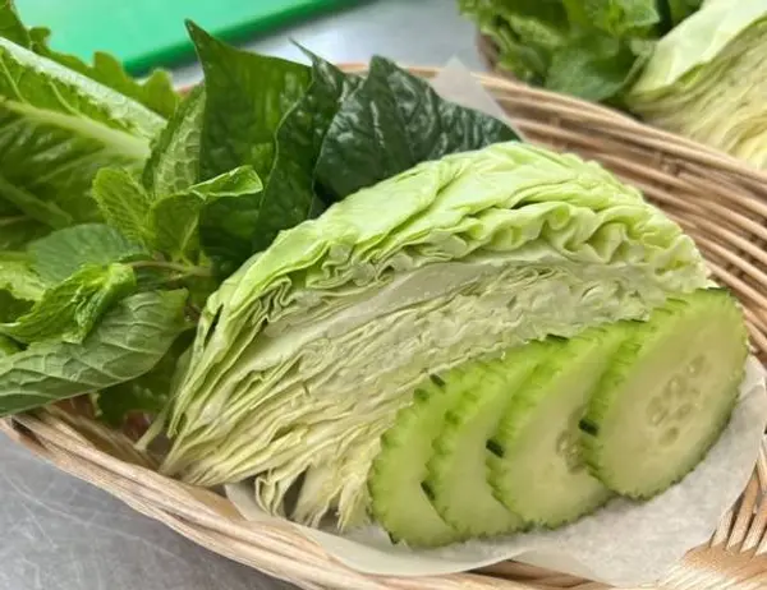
The camera's distance to the cabbage wedge seen at column 404, row 314 comes out to 0.373 m.
The estimated depth of the cucumber slice with seeds seen at column 667, row 393 from the camera is 0.386 m.
From the viewpoint of this photo, the point at column 437, row 400 is 0.367 m away.
The range from the camera to the point at column 508, row 395 is 0.368 m.
Taking depth into account, the cabbage wedge seen at column 404, row 314 and the cucumber slice with seeds seen at column 667, row 393 are 0.068 m apart.
